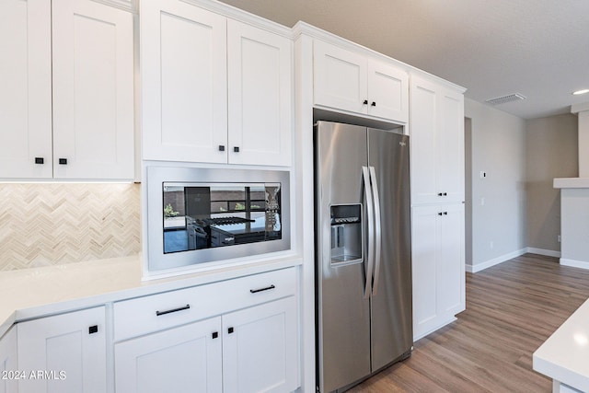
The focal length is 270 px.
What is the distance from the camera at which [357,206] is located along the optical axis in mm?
1925

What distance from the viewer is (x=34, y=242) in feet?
5.25

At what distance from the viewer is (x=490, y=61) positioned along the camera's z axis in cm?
297

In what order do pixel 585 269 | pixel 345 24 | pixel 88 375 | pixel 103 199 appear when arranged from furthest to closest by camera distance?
pixel 585 269, pixel 345 24, pixel 103 199, pixel 88 375

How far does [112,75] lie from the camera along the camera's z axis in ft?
4.87

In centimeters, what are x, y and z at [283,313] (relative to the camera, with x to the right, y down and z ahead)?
(-7, 73, 169)

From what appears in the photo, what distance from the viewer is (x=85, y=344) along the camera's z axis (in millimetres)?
1166

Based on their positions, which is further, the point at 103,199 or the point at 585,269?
the point at 585,269

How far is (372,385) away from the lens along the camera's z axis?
1962 millimetres

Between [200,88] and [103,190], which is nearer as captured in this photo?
[200,88]

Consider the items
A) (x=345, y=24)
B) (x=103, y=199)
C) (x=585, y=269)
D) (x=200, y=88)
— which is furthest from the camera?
(x=585, y=269)

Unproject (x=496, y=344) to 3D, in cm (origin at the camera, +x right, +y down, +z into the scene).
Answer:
(182, 133, 245)

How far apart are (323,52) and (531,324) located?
10.9 feet

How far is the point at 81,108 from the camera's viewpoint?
142 centimetres

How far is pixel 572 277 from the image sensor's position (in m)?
4.17

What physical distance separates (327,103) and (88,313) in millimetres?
1706

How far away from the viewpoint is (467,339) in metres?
2.53

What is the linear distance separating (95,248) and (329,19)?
2.40 m

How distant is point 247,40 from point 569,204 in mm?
6070

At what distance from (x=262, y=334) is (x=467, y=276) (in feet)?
13.0

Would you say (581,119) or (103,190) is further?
(581,119)

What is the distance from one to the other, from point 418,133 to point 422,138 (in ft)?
0.24

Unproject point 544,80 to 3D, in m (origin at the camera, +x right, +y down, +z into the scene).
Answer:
(3.25, -1.51, 3.54)
